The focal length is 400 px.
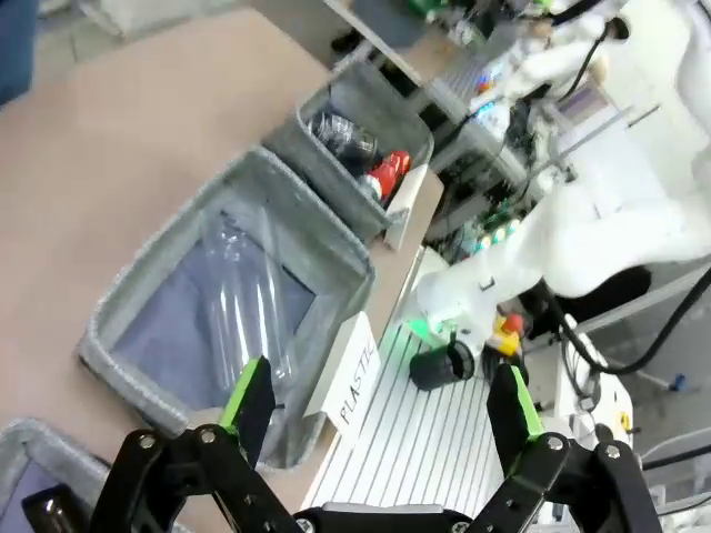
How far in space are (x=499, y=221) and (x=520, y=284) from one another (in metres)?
0.599

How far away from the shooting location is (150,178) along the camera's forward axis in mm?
437

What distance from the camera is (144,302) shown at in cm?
35.9

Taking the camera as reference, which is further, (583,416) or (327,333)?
(583,416)

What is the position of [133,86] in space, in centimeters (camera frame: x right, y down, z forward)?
(-29.5, -26.2, 46.3)

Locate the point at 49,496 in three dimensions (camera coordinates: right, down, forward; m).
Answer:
(-0.230, 0.172, 0.216)

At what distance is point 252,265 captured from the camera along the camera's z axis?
44.1cm

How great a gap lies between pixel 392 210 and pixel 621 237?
1.083 feet

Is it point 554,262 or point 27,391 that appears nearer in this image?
point 27,391

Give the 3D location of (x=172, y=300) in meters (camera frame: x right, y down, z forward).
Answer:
(-0.174, 0.025, 0.379)

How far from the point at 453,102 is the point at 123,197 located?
0.827 metres

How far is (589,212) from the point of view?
1.667ft

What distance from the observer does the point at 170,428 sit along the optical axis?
0.280m

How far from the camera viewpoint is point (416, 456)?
0.614 m

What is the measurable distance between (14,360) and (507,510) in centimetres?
39.9

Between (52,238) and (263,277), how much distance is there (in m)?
0.242

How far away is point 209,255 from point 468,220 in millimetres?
925

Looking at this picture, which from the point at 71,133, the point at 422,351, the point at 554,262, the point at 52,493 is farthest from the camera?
the point at 422,351

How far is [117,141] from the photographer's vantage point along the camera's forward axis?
1.395ft

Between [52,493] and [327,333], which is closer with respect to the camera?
[52,493]

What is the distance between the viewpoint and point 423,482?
1.976ft

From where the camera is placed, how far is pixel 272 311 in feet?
1.435

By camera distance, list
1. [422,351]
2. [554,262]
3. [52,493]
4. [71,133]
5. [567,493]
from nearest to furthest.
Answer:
[567,493] → [52,493] → [71,133] → [554,262] → [422,351]
